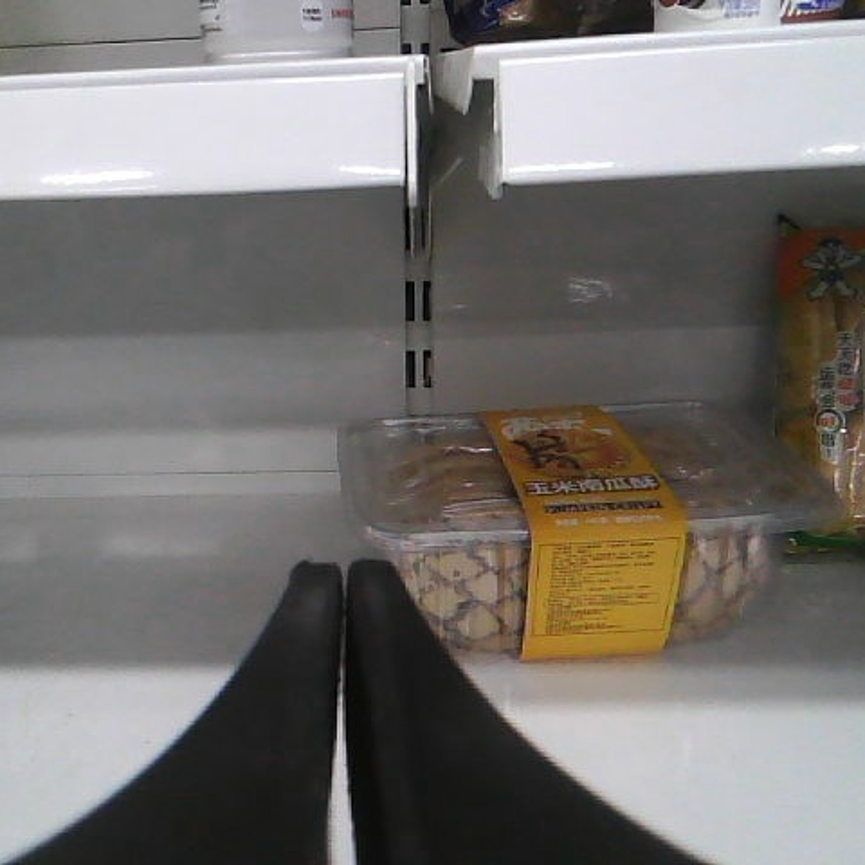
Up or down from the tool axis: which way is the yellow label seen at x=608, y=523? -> Down.
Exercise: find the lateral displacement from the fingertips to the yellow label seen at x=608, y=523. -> 12.7 centimeters to the right.
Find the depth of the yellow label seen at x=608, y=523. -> 42.1 centimeters.
